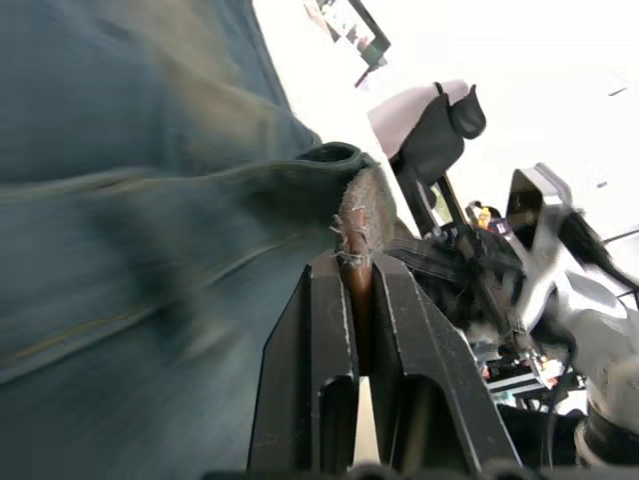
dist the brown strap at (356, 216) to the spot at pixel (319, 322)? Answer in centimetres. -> Approximately 3.0 cm.
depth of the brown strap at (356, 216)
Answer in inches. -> It's 3.5 in away.
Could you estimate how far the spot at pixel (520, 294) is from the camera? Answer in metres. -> That's 0.225 m.
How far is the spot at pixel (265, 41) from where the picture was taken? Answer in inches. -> Around 16.6 in.
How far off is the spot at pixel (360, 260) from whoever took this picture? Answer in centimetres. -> 8.1 cm.
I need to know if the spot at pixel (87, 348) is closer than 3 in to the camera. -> no
